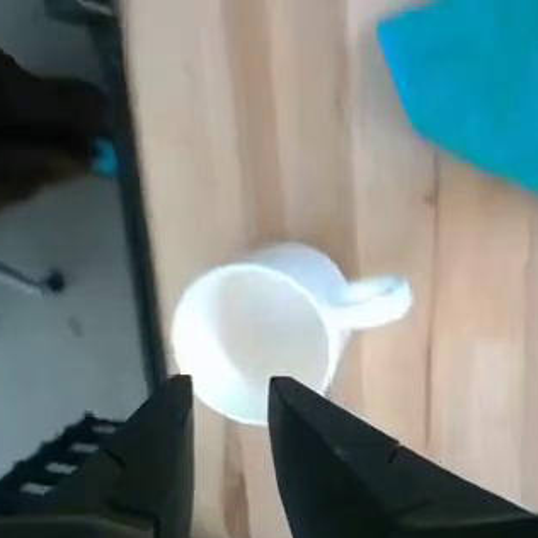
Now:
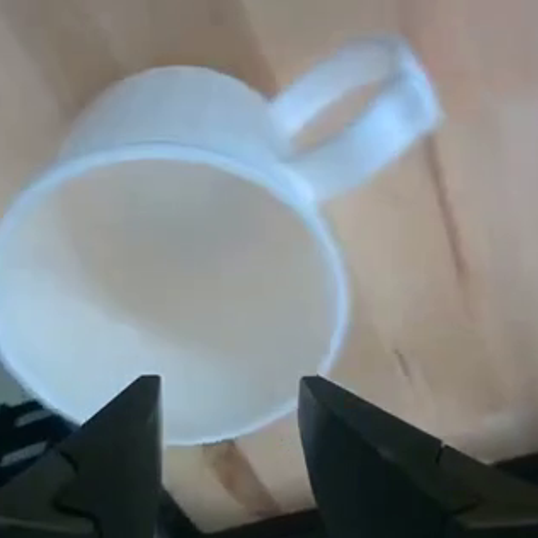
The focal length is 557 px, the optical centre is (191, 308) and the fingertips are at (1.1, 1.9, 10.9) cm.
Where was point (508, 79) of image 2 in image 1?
[481, 330]
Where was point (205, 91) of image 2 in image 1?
[319, 263]
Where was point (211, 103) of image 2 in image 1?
[319, 270]
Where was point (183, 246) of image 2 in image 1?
[277, 336]
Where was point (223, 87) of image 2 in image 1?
[328, 266]
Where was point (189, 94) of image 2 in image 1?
[311, 262]
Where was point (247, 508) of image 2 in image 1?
out of view
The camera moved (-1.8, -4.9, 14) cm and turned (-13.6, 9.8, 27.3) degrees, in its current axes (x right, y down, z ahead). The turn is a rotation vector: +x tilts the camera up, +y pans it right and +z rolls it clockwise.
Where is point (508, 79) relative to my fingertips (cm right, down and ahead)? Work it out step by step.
In image 1: (481, 330)
Lens distortion: small
With the camera's turn undone = (481, 330) rotated by (13.6, -9.8, -27.3) degrees = (330, 92)
Parallax in x = 330 - 508 = -178 px
Pixels from centre = 330 - 191 = 139 px
Depth = (focal length × move right - pixels from centre × move ahead) / parallax = (557 × (-1.8) - 139 × 14) / (-178) = (-1002.6 - 1946) / (-178) = -2948.6 / (-178) = 16.6 cm
Right of the camera ≈ 9.6 cm
Down from the camera ≈ -6.9 cm
Offset = (right, down, depth) - fingertips = (9.6, -6.9, 16.6) - (1.1, 1.9, 10.9) = (8.5, -8.8, 5.7) cm
Between the fingers? no
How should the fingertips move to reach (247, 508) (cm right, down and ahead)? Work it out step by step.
In image 1: out of view, so can't triangulate
Estimated depth ≈ 29.6 cm
Right of the camera = (x - centre x) × depth / focal length = (247 - 191) × 29.6 / 557 = 3.0 cm
Down from the camera = (y - centre y) × depth / focal length = (508 - 308) × 29.6 / 557 = 10.6 cm
Offset = (right, down, depth) - fingertips = (3.0, 10.6, 29.6) - (1.1, 1.9, 10.9) = (1.9, 8.7, 18.7) cm
Between the fingers? no
